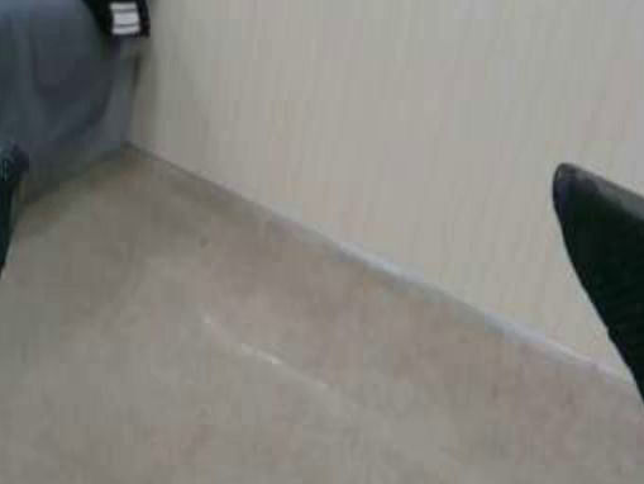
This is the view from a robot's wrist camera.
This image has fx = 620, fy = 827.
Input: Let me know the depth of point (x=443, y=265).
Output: 1.26 meters.
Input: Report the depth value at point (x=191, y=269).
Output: 1.06 meters.
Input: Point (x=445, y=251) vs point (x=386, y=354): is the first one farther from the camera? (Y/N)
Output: Y.
